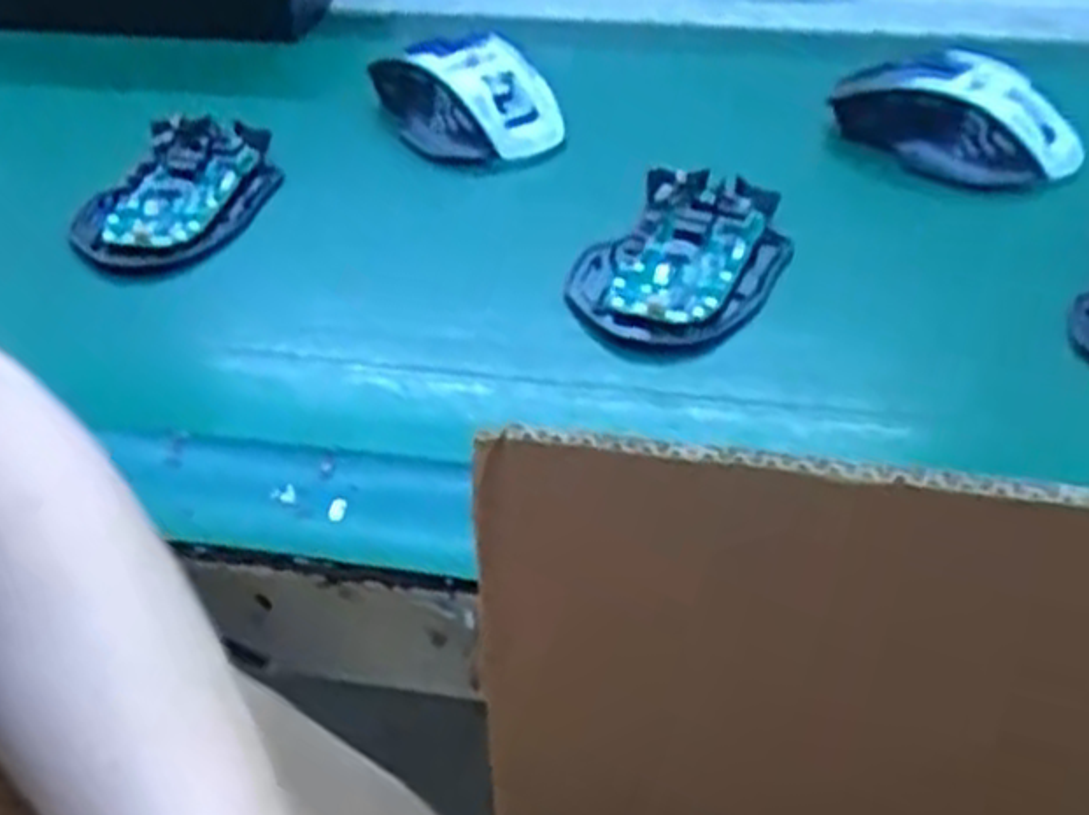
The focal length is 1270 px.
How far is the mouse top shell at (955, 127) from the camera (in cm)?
59.8
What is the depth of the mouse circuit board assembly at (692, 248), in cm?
52.7
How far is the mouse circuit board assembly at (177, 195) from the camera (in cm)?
58.5
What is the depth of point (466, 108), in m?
0.626
